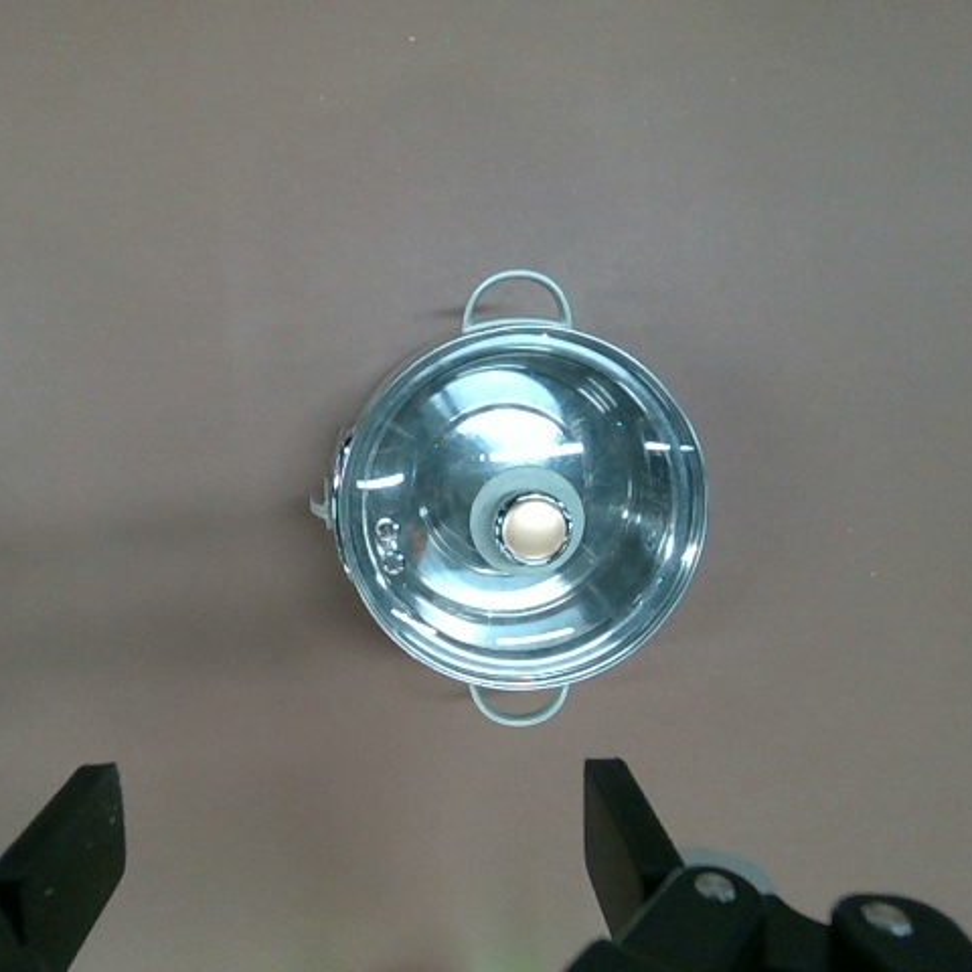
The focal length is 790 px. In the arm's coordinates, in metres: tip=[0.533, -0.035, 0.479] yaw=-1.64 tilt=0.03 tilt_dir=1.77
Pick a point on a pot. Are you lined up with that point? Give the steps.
Pot: pixel (521, 525)
Going straight down, the gripper lands at: (403, 499)
Gap right in the image ≈ 0.072 m
Gap up in the image ≈ 0.000 m
Image right, in the arm's axes = (cos(yaw), sin(yaw)) = (cos(-1.64), sin(-1.64)) = (-0.069, -0.998)
Image up, in the arm's axes = (-sin(yaw), cos(yaw)) = (0.998, -0.069)
Move = gap right × image right + gap up × image up = 0.072 × (-0.069, -0.998) + 0.000 × (0.998, -0.069) = (-0.005, -0.072) m
Goal = tip + move = (0.533, -0.035) + (-0.005, -0.072) = (0.528, -0.107) m
Distance to move = √((-0.005)² + (-0.072)²) = 0.072 m
Lined up (within 0.02 m)? 0.072 ≥ 0.02, so no
